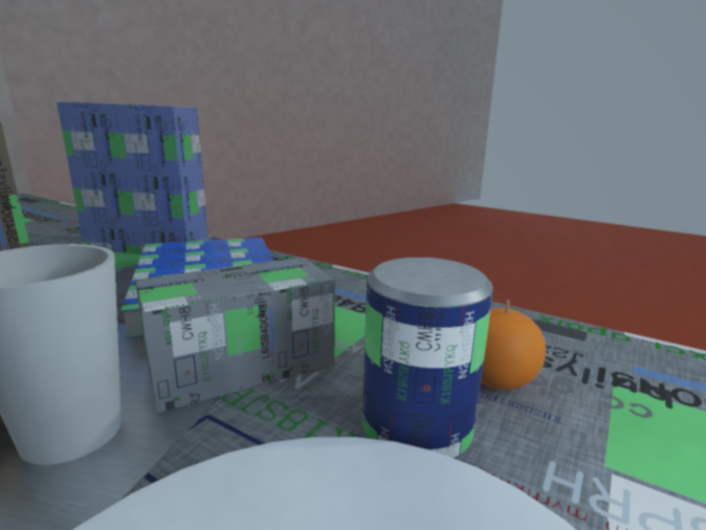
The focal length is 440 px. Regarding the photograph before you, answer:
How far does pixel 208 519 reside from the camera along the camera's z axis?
210mm

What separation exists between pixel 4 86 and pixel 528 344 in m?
1.210

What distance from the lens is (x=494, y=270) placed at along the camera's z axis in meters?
2.630

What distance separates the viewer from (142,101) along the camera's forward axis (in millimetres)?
2579

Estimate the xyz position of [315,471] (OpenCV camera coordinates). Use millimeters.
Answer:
(-20, 111, 234)

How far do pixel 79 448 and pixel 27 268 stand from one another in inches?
4.43

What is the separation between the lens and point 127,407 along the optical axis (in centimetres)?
30.9

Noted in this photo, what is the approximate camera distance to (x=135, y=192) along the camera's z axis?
613 mm

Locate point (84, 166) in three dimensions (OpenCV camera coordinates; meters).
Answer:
(-0.363, -0.134, 0.615)

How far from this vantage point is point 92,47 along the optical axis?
2366mm

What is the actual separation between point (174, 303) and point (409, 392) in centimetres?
16.2

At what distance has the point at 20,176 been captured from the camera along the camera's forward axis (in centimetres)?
105.6

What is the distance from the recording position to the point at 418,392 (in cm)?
23.9

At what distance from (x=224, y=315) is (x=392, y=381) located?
0.130 meters

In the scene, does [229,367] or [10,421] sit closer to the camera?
[10,421]

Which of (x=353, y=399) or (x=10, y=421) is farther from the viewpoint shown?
(x=353, y=399)

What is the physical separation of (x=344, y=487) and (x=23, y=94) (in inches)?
107.84

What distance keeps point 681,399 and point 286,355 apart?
1.006 ft

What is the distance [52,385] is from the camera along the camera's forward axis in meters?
0.241

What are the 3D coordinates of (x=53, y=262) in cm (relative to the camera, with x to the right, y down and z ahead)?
(-18.6, -0.1, 28.3)
